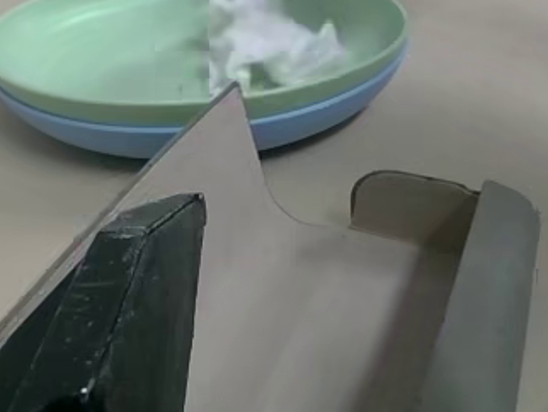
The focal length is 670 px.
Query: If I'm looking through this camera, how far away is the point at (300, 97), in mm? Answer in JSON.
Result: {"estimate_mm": 253}
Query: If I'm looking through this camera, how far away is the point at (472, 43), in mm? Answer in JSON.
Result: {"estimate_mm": 362}
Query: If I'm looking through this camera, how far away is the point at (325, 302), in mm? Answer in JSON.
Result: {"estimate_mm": 209}
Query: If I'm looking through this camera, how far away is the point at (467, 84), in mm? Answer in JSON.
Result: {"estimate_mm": 321}
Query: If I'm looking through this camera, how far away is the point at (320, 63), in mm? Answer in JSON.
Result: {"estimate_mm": 312}
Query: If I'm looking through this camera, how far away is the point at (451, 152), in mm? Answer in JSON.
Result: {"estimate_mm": 272}
